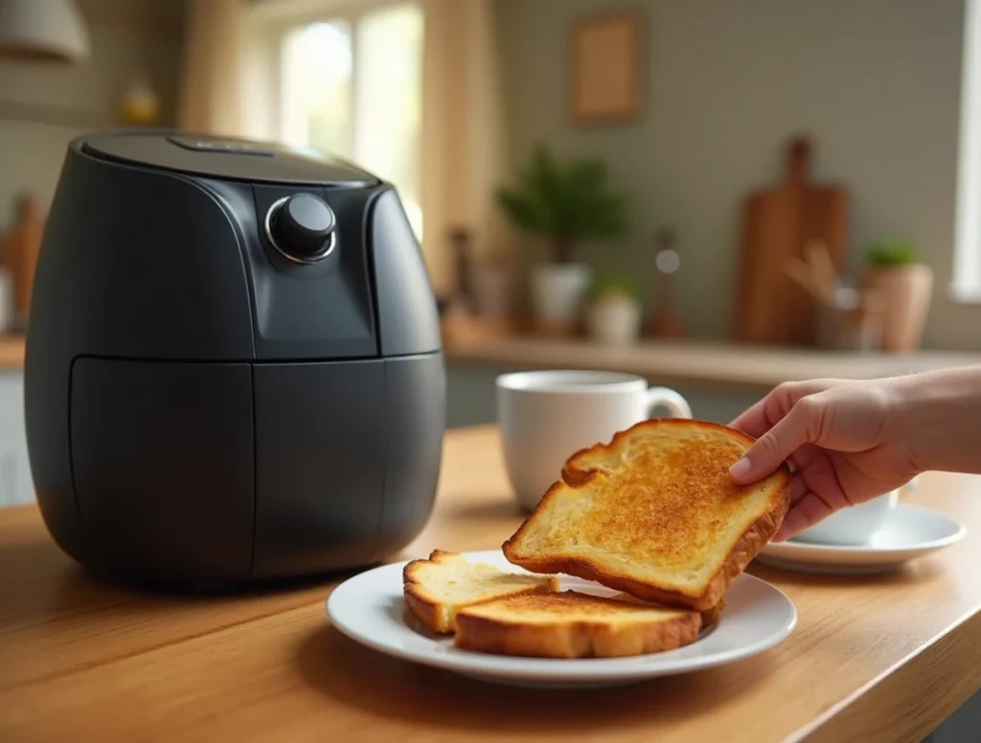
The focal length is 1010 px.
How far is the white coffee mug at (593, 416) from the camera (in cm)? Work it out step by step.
Edges: (514, 496), (684, 397)
True size ≈ 17.0 cm
Size in pixels = sqrt((684 - 514)^2 + (496 - 397)^2) = 197 px
Distance from the camera = focal length * true size / size in pixels = 1010 * 17.0 / 197 = 87.2 cm
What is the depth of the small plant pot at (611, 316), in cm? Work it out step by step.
Edges: (586, 319), (641, 319)
True size ≈ 15.6 cm
Size in pixels = 641 - 586 = 55 px
Distance from the camera = focal length * true size / size in pixels = 1010 * 15.6 / 55 = 286.5 cm
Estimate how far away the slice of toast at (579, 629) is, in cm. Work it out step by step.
Edges: (455, 625), (702, 625)
True size ≈ 11.7 cm
Size in pixels = 702 - 455 = 247 px
Distance from the camera = focal length * true size / size in pixels = 1010 * 11.7 / 247 = 47.8 cm
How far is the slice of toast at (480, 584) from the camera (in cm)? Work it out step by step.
Edges: (426, 628), (554, 575)
True size ≈ 7.8 cm
Size in pixels = sqrt((554 - 426)^2 + (628 - 575)^2) = 139 px
Distance from the camera = focal length * true size / size in pixels = 1010 * 7.8 / 139 = 56.7 cm
